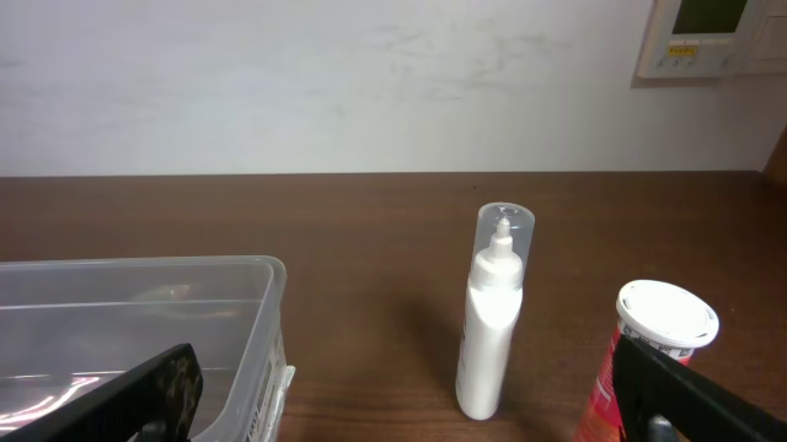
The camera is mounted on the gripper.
To slide the white cap at (668, 314) to the nearest side edge of the photo, which way should it move, left or right? Answer: right
If someone blew on the white cap at (668, 314) from the side facing the middle of the photo, which way would it drift in the image, left or right? Answer: right
